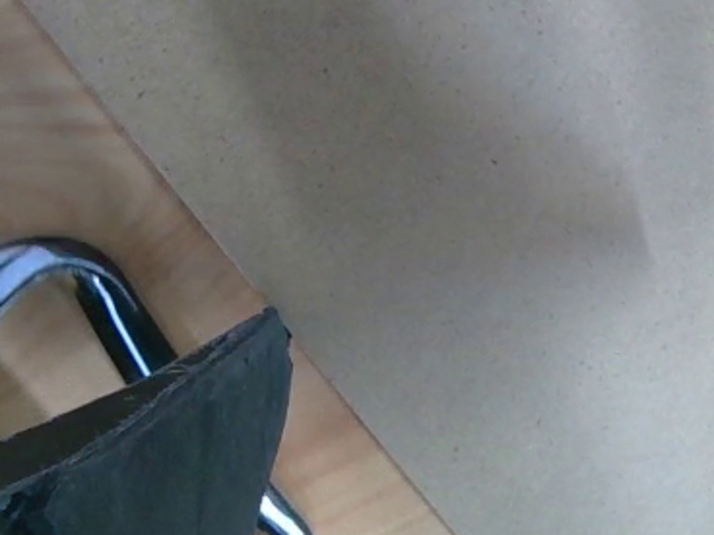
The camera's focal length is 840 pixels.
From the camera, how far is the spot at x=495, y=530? 8.2 in or so.
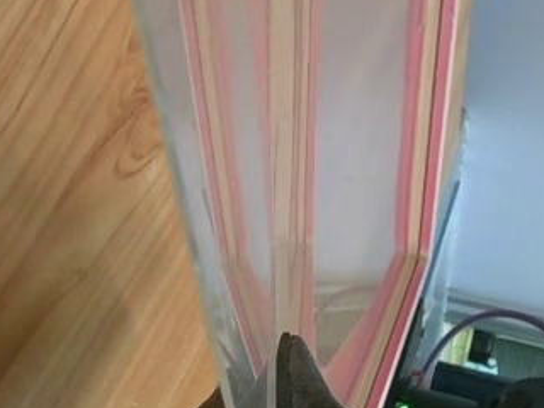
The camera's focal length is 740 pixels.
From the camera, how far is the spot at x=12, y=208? 4.3 in or so.
